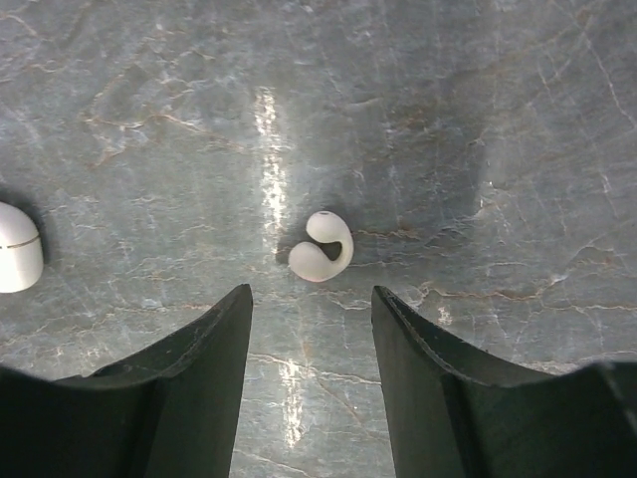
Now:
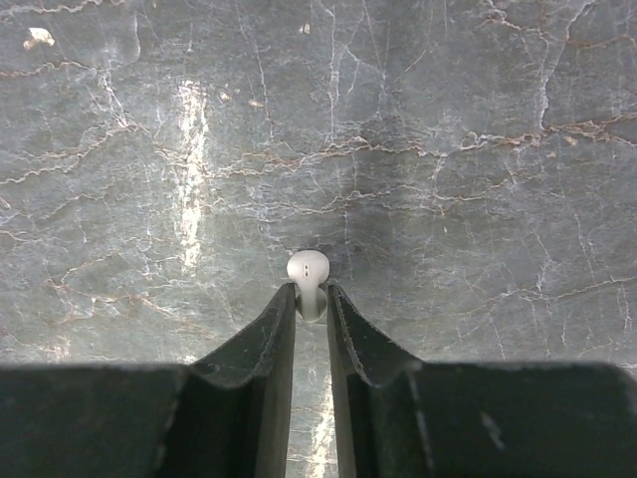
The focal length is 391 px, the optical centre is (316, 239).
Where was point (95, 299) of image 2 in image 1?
[123, 127]
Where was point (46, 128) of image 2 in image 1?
out of view
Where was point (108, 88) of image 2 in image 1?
out of view
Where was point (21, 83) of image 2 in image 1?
out of view
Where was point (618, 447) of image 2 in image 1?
on the gripper
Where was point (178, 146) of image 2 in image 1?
out of view
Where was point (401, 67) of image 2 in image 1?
out of view
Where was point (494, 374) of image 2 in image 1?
on the gripper
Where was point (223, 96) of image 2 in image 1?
out of view
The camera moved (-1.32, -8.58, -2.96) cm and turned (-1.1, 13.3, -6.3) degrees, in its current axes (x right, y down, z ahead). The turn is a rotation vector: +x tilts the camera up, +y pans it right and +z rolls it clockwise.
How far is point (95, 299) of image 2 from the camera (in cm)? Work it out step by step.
Match in image 1: (123, 127)
Lens distortion: small
With the camera's turn undone = (123, 127) rotated by (1.1, -13.3, 6.3) degrees = (9, 71)
Shift in y = 71 − 299 = -228 px
Pixels from centre = 71 − 239 = -168 px
Depth = (focal length × move down − pixels from centre × move ahead) ÷ shift = (391 × (-8.58) − (-168) × (-2.96)) ÷ (-228) = (-3354.78 − 497.28) ÷ (-228) = -3852.06 ÷ (-228) = 16.9 cm
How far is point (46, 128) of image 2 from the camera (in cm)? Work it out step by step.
Match in image 1: out of view, so can't triangulate
Estimated depth ≈ 14.1 cm
